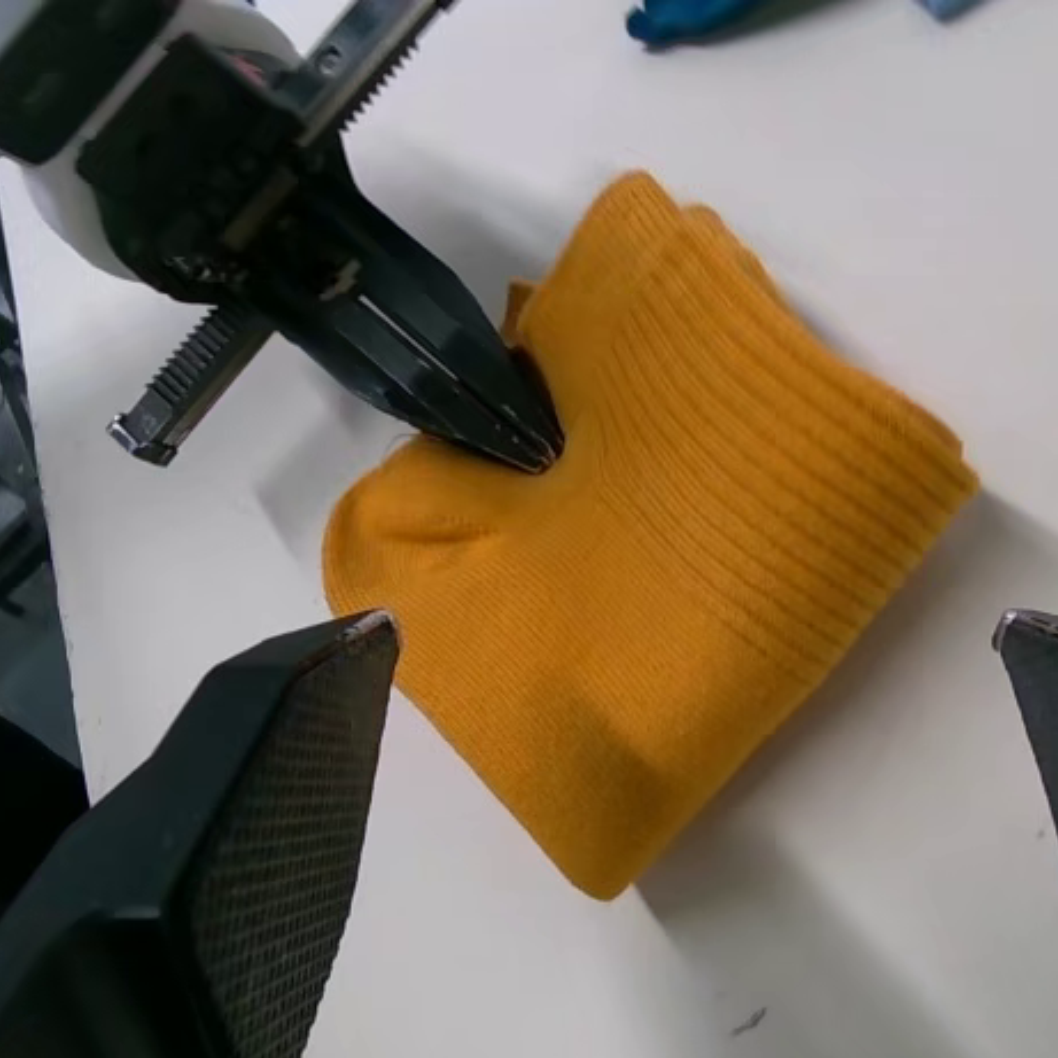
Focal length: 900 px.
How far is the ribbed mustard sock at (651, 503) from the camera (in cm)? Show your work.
Physical size: about 8.3 cm
Edges: (443, 730), (808, 333)
Apparent size = sqrt((808 - 443)^2 + (730 - 333)^2) = 539 px
Depth = focal length * physical size / apparent size = 900 * 8.3 / 539 = 13.9 cm
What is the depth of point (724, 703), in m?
0.13
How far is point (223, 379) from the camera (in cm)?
20.5
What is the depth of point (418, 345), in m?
0.17
